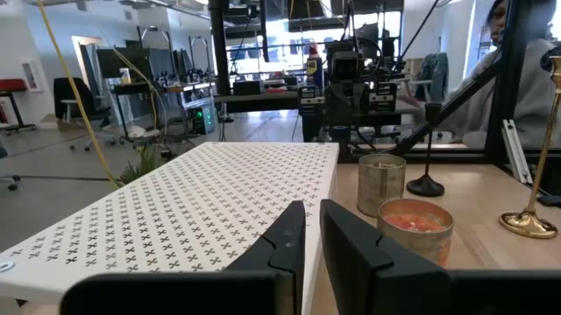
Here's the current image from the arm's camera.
If the cup were pushed to the left in the image, would it end up nearer the photo's centre?
(1) yes
(2) no
Answer: 1
If the arm reached for the image centre instead of the cup, which way would it be off from the cup, left or right?
(1) right
(2) left
Answer: 2
